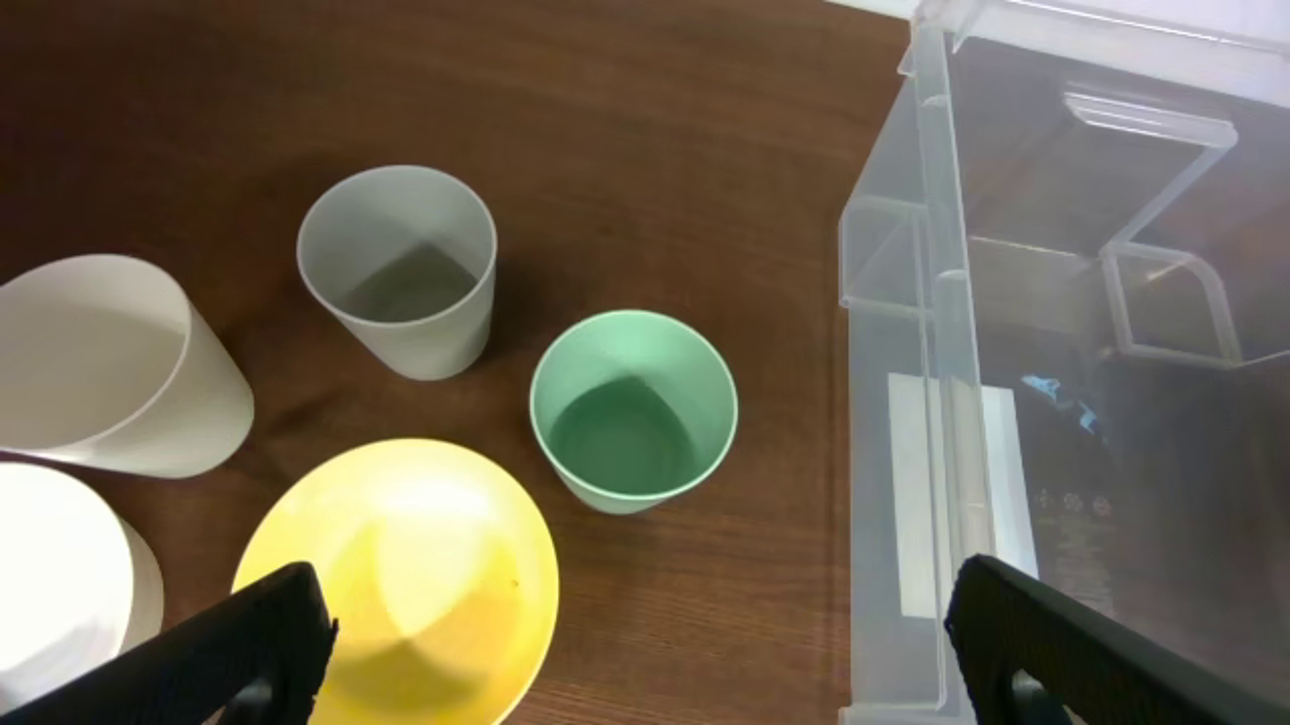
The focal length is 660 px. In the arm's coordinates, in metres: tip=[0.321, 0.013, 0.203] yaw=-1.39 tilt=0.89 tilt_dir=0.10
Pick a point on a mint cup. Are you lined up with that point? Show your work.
Mint cup: pixel (633, 401)
Going straight down, the gripper lands at: (590, 642)
Gap right in the image ≈ 0.016 m
Gap up in the image ≈ 0.112 m
Image right, in the arm's axes = (cos(yaw), sin(yaw)) = (cos(-1.39), sin(-1.39)) = (0.180, -0.984)
Image up, in the arm's axes = (-sin(yaw), cos(yaw)) = (0.984, 0.180)
Move = gap right × image right + gap up × image up = 0.016 × (0.180, -0.984) + 0.112 × (0.984, 0.180) = (0.113, 0.004) m
New position = tip + move = (0.321, 0.013) + (0.113, 0.004) = (0.434, 0.017) m
Distance to move = √(0.113² + 0.004²) = 0.113 m
Lined up (within 0.02 m)? 0.113 ≥ 0.02, so no
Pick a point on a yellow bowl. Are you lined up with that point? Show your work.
Yellow bowl: pixel (410, 520)
Going straight down, the gripper lands at: (590, 642)
Gap right in the image ≈ -0.083 m
Gap up in the image ≈ 0.050 m
Image right, in the arm's axes = (cos(yaw), sin(yaw)) = (cos(-1.39), sin(-1.39)) = (0.180, -0.984)
Image up, in the arm's axes = (-sin(yaw), cos(yaw)) = (0.984, 0.180)
Move = gap right × image right + gap up × image up = -0.083 × (0.180, -0.984) + 0.050 × (0.984, 0.180) = (0.034, 0.091) m
New position = tip + move = (0.321, 0.013) + (0.034, 0.091) = (0.355, 0.104) m
Distance to move = √(0.034² + 0.091²) = 0.097 m
Lined up (within 0.02 m)? 0.097 ≥ 0.02, so no
